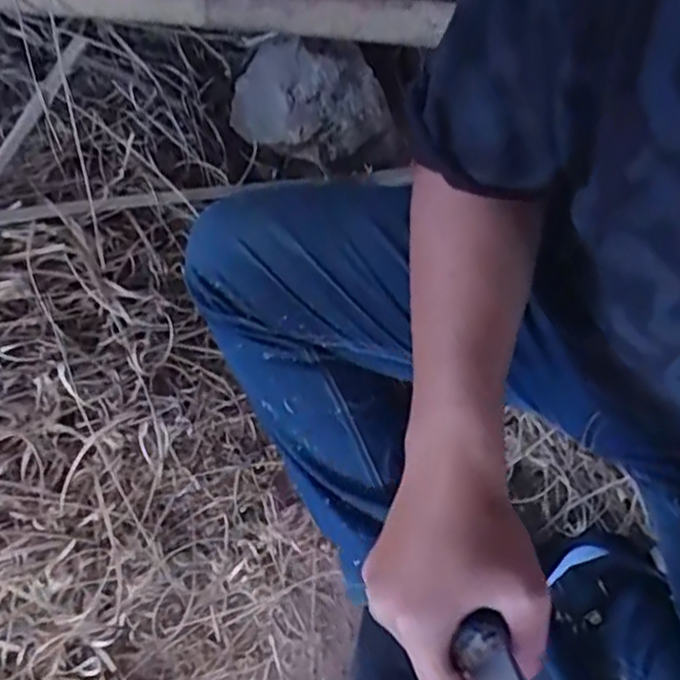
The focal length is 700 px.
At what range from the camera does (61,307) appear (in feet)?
2.256

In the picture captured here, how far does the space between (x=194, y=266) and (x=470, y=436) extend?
1.223ft

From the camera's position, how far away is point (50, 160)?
2.453ft

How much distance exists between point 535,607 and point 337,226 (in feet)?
1.296

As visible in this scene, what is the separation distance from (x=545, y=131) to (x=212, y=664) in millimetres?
593

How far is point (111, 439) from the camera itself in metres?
0.647

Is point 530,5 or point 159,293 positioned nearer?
point 530,5

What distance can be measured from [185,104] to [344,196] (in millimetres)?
277

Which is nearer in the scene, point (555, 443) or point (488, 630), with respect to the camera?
point (488, 630)

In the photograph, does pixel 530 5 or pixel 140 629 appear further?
pixel 140 629

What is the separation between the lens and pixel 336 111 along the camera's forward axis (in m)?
0.776

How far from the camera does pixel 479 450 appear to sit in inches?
14.08

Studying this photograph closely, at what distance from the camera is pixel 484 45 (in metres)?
0.313

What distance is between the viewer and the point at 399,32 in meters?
0.669

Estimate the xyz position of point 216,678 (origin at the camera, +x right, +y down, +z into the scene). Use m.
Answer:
(-0.120, 0.330, 0.679)

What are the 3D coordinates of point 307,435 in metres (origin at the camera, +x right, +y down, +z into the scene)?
(-0.031, 0.090, 0.655)

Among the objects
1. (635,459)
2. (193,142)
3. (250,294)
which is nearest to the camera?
(635,459)

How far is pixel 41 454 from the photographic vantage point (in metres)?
0.651

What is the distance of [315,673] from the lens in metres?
0.685

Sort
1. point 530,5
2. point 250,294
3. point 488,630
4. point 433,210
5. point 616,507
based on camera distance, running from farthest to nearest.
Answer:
point 616,507 → point 250,294 → point 433,210 → point 488,630 → point 530,5

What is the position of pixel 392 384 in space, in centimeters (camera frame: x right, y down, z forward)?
(5.3, 4.4, 69.7)

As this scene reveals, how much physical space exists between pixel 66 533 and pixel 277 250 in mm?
330

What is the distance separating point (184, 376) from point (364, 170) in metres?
0.316
